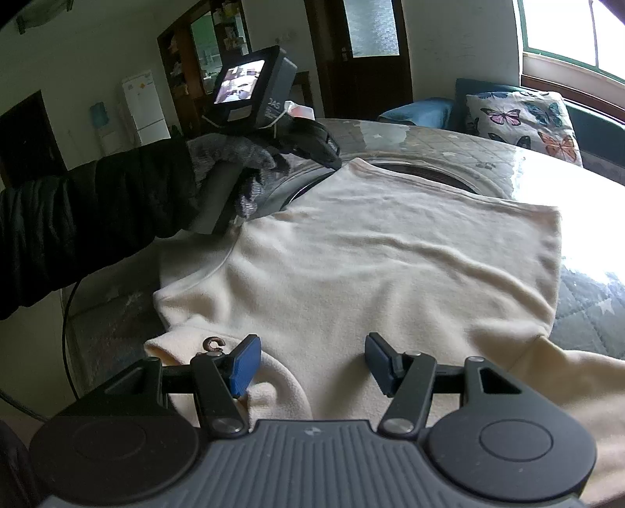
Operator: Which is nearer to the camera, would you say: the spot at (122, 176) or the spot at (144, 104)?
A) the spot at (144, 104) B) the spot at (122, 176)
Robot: B) the spot at (122, 176)
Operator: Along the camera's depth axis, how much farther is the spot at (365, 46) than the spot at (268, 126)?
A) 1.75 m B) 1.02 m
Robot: A) 1.75 m
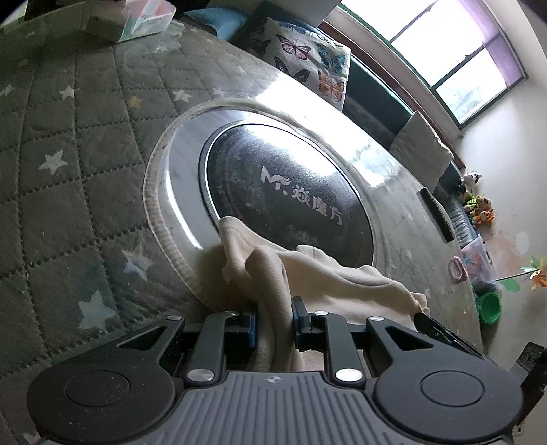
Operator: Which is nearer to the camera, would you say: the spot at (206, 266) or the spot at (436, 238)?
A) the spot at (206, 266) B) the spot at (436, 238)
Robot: A) the spot at (206, 266)
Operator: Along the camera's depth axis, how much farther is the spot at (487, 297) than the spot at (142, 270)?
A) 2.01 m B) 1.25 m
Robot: B) 1.25 m
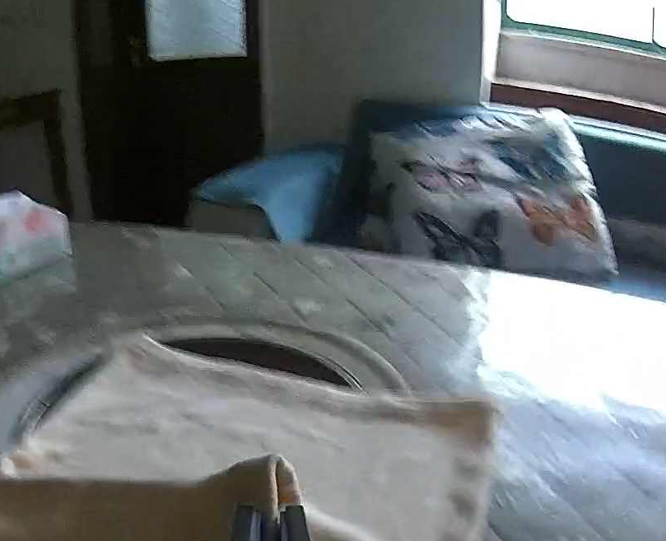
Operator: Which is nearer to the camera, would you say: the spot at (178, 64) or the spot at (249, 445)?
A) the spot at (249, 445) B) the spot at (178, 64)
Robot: A) the spot at (249, 445)
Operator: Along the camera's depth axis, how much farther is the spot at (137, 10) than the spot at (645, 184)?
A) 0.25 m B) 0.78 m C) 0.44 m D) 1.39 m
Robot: B) 0.78 m
